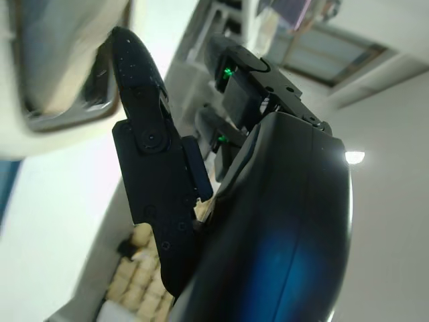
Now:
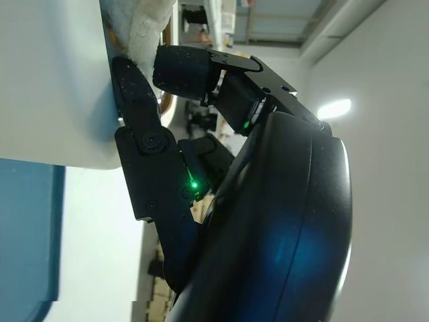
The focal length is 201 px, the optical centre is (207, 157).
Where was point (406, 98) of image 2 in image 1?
[417, 169]
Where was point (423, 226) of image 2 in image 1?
[394, 301]
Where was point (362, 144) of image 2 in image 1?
[361, 200]
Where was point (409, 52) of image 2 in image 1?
out of view
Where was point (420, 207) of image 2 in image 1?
[397, 281]
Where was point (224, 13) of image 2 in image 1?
[261, 35]
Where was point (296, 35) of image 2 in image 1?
[331, 75]
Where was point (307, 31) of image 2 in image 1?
[342, 75]
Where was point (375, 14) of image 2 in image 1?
[413, 79]
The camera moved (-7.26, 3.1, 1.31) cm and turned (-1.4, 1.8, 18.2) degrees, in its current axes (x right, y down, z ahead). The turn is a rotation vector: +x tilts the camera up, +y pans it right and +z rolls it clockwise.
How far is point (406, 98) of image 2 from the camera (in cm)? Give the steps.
In image 1: (417, 169)
Lens distortion: too large to triangulate
Estimated depth ≈ 219.8 cm
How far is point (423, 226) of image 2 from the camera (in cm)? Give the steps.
In image 1: (394, 301)
Lens distortion: too large to triangulate
Estimated depth ≈ 190.9 cm
